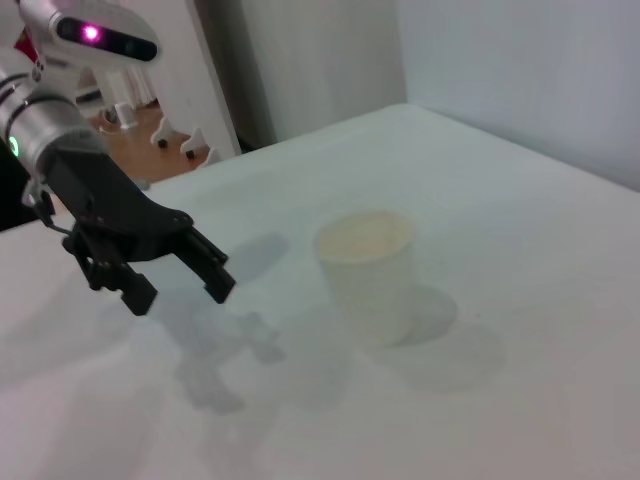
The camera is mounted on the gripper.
### What's the camera's distance to the point at (242, 266), in cm?
56.6 centimetres

### What's the camera's distance to the point at (397, 15), in cm?
83.6 centimetres

### What's the camera's distance to the point at (295, 421), in cm?
38.6 centimetres

### What's the camera's distance to the point at (382, 51), in cm?
108.3 centimetres

### What's the camera's distance to the point at (526, 51), in cm?
63.1 centimetres

### What's the camera's distance to the point at (441, 333), in cm?
43.6 centimetres

### the depth at the point at (319, 375), in cm?
41.9 centimetres

### How long would a straight line from the point at (319, 375) to the point at (242, 266) be, in cm?
17.8 centimetres

